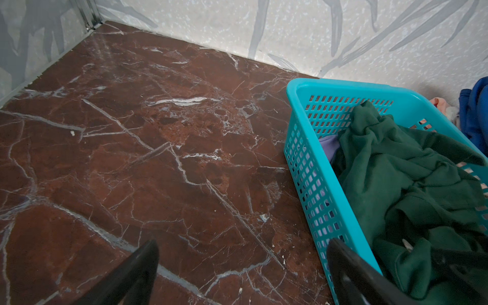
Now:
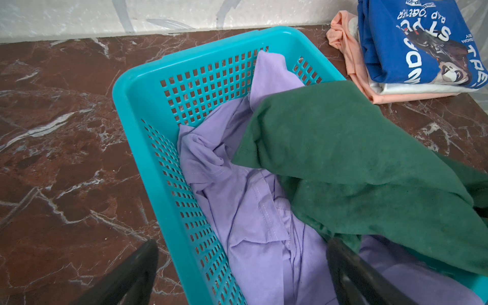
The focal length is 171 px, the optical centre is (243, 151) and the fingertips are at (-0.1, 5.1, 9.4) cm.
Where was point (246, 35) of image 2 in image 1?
[380, 85]
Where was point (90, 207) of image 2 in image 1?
[207, 177]
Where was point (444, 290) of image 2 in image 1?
out of view
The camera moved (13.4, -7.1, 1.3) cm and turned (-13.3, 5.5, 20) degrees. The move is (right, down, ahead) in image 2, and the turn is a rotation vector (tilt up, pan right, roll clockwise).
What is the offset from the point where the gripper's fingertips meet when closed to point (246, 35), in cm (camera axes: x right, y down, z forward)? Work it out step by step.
Same point in image 1: (380, 85)
Lens distortion: small
Corrected for the turn = (380, 85) rotated by (13.3, -5.5, -20) degrees = (334, -6)
Parallax in x = 334 − 246 = 88 px
Pixels from centre = 334 − 243 = 91 px
Depth = (focal length × move right − pixels from centre × move ahead) / parallax = (171 × 13.4 − 91 × 1.3) / 88 = (2291.4 − 118.3) / 88 = 2173.1 / 88 = 24.7 cm
Right of the camera ≈ 0.4 cm
Down from the camera ≈ -15.7 cm
Offset = (right, down, depth) − fingertips = (0.4, -15.7, 24.7) − (-0.1, 5.1, 9.4) = (0.5, -20.8, 15.3) cm
Would the fingertips close on that exact spot? no
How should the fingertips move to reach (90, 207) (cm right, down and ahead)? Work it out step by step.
Same point in image 1: (207, 177)
Lens distortion: small
Corrected for the turn = (207, 177) rotated by (13.3, -5.5, -20) degrees = (195, 152)
Parallax in x = 195 − 90 = 105 px
Pixels from centre = 195 − 243 = -48 px
Depth = (focal length × move right − pixels from centre × move ahead) / parallax = (171 × 13.4 − (-48) × 1.3) / 105 = (2291.4 − (-62.4)) / 105 = 2353.8 / 105 = 22.4 cm
Right of the camera ≈ -20.0 cm
Down from the camera ≈ 6.9 cm
Offset = (right, down, depth) − fingertips = (-20.0, 6.9, 22.4) − (-0.1, 5.1, 9.4) = (-19.9, 1.8, 13.0) cm
Would the fingertips close on that exact spot? no
